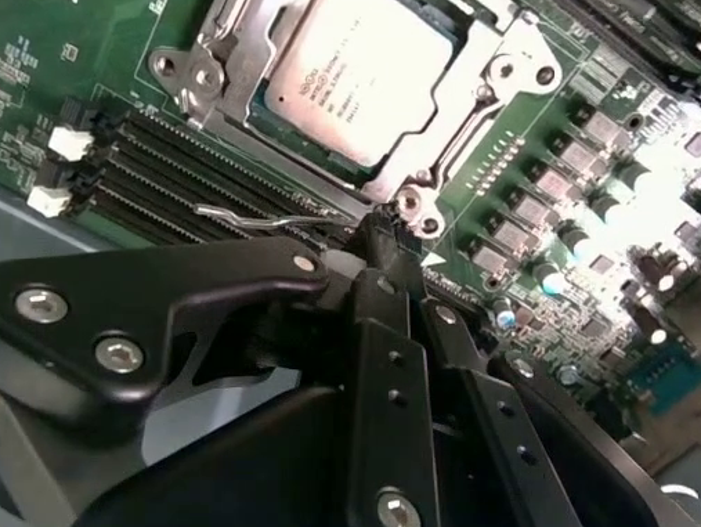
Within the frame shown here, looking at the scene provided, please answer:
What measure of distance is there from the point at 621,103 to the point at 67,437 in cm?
16.5

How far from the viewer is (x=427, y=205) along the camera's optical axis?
17.3 centimetres

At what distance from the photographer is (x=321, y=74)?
0.152 metres

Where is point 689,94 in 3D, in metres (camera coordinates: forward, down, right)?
(0.149, -0.046, 0.091)

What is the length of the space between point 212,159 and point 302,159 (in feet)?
0.092

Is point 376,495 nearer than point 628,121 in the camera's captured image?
Yes

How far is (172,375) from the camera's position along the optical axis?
0.302 feet

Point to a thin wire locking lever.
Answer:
(249,222)

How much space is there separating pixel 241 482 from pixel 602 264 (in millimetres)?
159

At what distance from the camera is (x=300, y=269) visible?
11.0cm

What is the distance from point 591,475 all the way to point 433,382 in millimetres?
32

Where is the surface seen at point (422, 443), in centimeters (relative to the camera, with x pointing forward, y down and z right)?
(7.6, 2.5, 1.0)

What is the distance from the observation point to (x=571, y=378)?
209mm

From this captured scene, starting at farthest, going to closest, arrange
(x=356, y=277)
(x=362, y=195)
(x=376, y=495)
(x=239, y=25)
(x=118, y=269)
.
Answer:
(x=362, y=195) → (x=239, y=25) → (x=356, y=277) → (x=118, y=269) → (x=376, y=495)

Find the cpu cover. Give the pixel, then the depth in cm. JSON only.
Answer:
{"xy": [476, 87], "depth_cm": 15.7}

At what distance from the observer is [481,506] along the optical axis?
7.8cm

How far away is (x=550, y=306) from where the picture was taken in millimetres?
196

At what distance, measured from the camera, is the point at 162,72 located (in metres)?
0.159
